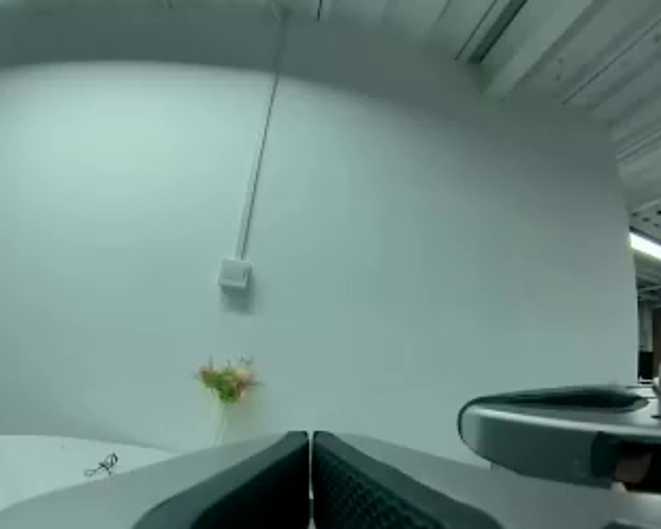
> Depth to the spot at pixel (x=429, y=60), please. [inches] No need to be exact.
55in
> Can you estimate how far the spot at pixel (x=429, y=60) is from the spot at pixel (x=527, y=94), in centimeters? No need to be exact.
58cm
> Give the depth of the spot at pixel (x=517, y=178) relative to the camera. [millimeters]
1318mm
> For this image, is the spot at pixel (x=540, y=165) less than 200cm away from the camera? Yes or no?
yes
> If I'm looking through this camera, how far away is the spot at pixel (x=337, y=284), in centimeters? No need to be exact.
106cm
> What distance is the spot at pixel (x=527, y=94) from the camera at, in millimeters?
1481mm
